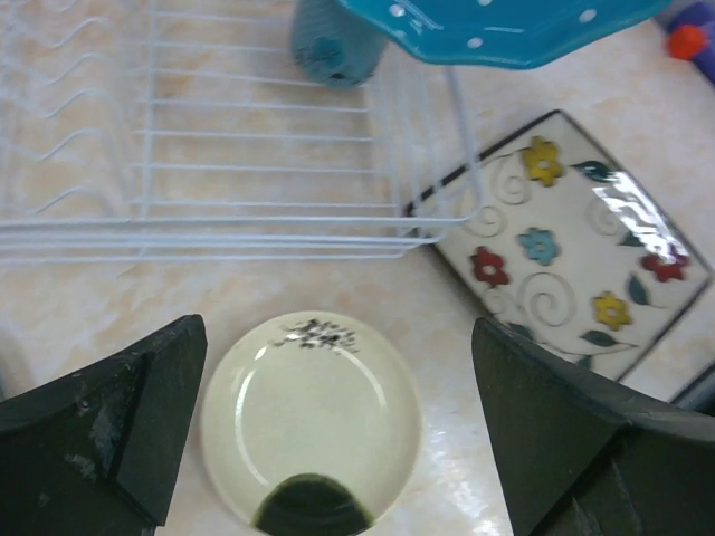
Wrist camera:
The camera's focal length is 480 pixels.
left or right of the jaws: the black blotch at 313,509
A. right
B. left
B

